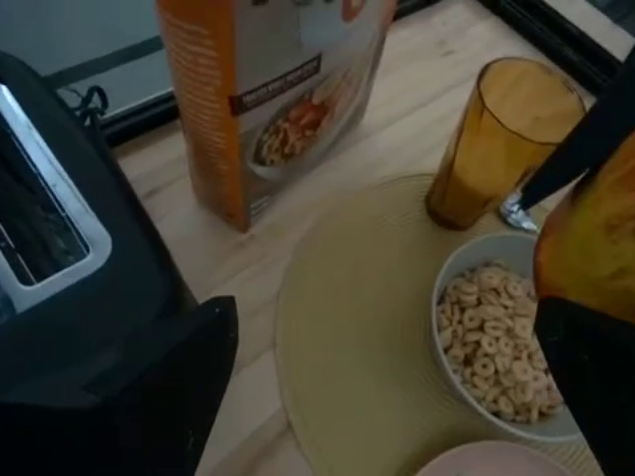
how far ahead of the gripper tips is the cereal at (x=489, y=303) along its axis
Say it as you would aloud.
Twenty-three centimetres.
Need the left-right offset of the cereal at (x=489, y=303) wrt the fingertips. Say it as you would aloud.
Ten centimetres to the right.
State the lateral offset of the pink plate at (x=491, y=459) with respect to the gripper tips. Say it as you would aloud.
Ten centimetres to the right.
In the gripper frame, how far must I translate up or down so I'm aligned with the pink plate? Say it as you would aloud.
Twenty-two centimetres down.
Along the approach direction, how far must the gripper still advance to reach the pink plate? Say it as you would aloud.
Seventeen centimetres.
